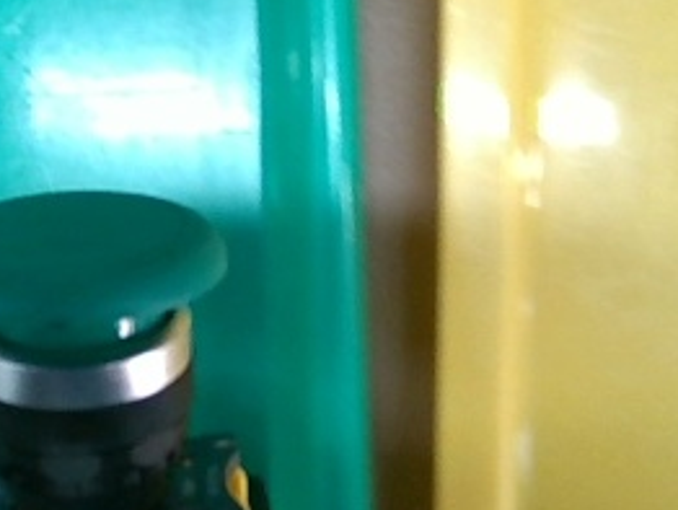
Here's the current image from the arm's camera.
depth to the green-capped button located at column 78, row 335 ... 12 cm
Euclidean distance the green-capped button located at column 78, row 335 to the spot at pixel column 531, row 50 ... 15 cm
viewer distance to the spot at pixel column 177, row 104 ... 23 cm
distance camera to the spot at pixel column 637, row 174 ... 24 cm
